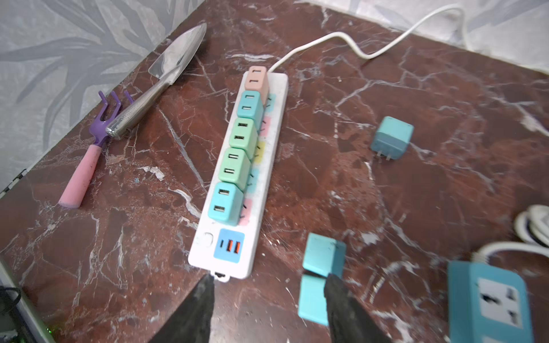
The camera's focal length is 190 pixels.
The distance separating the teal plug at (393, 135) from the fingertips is 27.2 centimetres.
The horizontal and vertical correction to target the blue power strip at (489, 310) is 22.1 centimetres right and 11.3 centimetres down.
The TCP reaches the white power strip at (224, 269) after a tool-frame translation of 5.5 centimetres left, 11.6 centimetres down and 9.9 centimetres forward.
